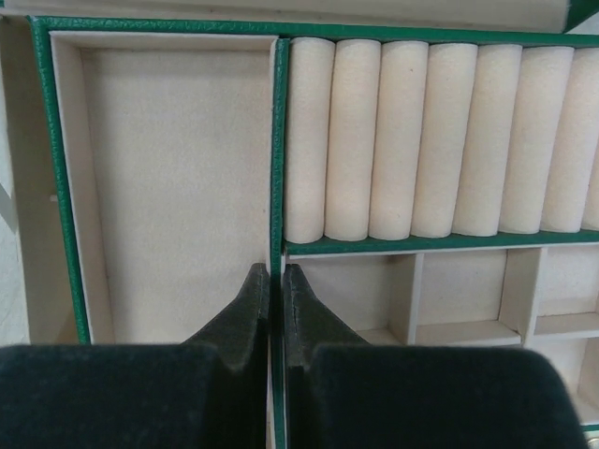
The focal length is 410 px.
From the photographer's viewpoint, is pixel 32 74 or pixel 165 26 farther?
pixel 32 74

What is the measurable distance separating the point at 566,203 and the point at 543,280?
0.030 meters

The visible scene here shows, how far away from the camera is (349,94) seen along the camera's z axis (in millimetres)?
122

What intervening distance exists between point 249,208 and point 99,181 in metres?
0.051

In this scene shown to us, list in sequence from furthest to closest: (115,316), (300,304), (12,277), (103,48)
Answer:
(12,277)
(115,316)
(103,48)
(300,304)

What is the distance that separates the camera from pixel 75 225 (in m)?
0.123

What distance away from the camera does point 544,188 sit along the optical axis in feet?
0.450

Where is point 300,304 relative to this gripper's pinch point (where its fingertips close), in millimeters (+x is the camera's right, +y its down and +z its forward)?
(9, 2, -47)

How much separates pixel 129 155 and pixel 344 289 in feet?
0.297

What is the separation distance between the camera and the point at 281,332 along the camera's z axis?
3.33 inches

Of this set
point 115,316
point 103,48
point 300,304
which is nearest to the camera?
point 300,304

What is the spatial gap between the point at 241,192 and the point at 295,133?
0.104 feet

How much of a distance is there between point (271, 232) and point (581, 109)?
104 millimetres

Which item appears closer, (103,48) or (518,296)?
(103,48)

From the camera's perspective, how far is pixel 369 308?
0.525 ft

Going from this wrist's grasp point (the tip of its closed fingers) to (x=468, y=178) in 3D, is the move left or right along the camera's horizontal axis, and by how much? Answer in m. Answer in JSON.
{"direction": "right", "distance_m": 0.063}

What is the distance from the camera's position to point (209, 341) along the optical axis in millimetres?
79

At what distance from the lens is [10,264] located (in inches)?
9.20

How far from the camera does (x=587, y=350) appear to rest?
0.175m

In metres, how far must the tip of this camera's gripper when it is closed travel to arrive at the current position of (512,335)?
0.096

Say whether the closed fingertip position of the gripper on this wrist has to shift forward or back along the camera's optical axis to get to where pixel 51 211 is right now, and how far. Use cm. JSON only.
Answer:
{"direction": "forward", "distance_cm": 3.6}

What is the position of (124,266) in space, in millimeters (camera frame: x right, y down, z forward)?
(-63, 15, 143)

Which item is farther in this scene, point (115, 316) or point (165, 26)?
point (115, 316)

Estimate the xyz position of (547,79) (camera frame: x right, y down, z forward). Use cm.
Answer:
(7.5, -4.4, 12.7)

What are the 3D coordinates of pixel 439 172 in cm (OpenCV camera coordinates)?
(4.4, -1.6, 13.1)

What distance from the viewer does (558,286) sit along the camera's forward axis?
0.539ft

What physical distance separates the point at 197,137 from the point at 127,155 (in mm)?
24
